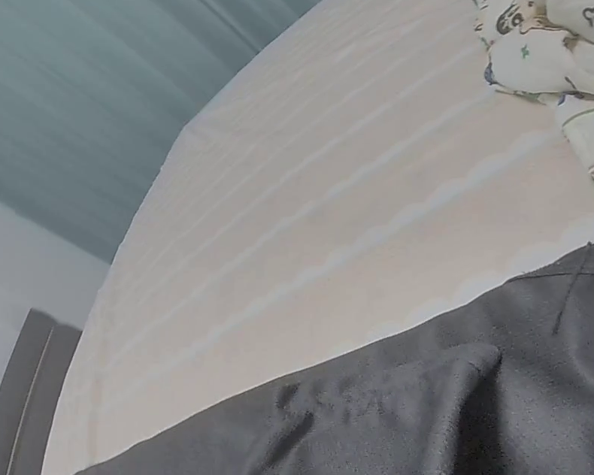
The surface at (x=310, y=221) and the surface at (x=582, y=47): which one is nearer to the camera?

The surface at (x=582, y=47).

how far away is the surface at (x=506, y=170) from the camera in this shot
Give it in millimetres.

Approximately 197 mm.

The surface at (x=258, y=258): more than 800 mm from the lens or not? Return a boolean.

False

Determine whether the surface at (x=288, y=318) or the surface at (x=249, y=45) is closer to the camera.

The surface at (x=288, y=318).

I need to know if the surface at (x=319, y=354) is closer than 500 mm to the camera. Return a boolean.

True

